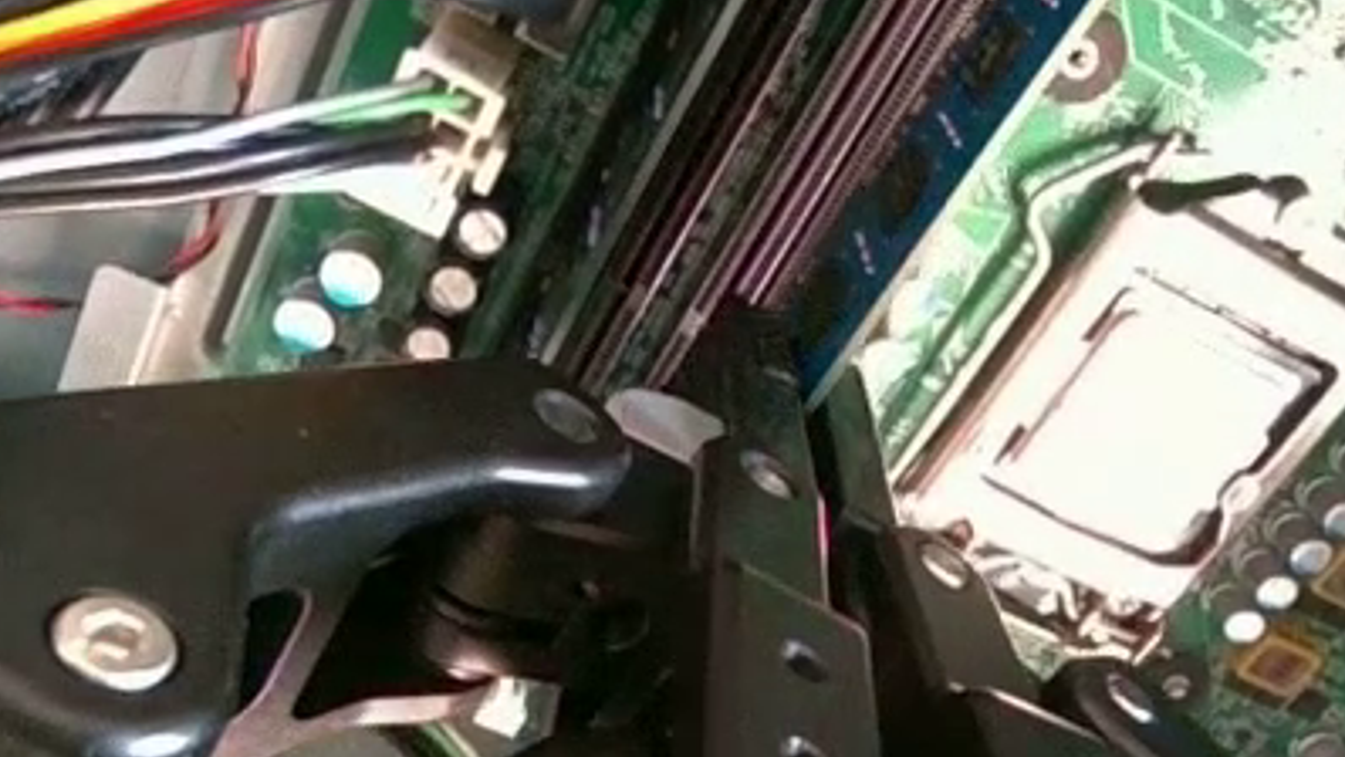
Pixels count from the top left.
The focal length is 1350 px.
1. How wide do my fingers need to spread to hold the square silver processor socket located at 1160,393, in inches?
2.1 in
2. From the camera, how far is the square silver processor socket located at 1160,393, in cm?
18.4 cm
